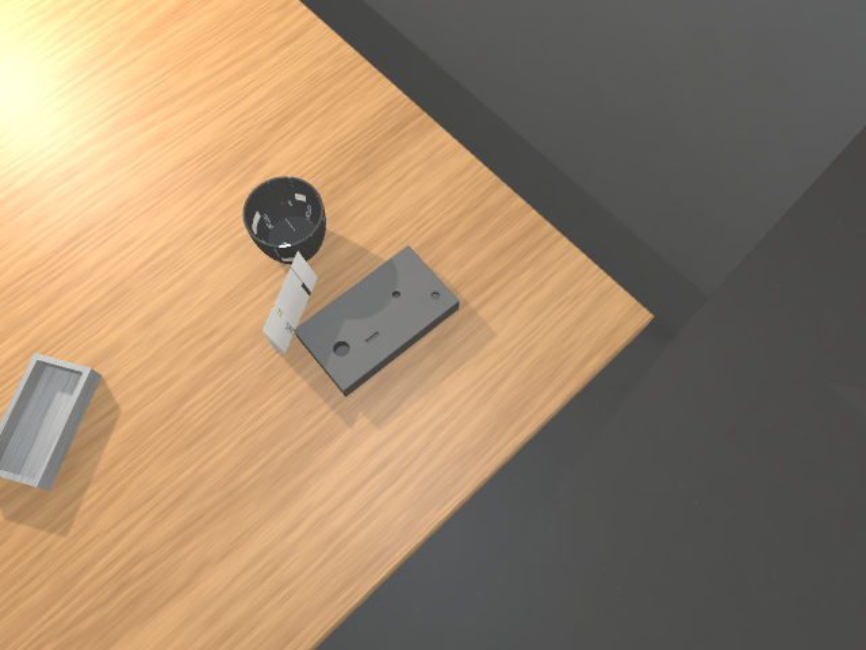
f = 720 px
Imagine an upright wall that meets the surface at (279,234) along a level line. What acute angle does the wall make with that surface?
roughly 90 degrees
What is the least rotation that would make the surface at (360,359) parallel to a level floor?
roughly 0 degrees
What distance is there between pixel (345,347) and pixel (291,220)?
roughly 5.5 inches
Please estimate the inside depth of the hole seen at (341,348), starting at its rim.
roughly 0.5 inches
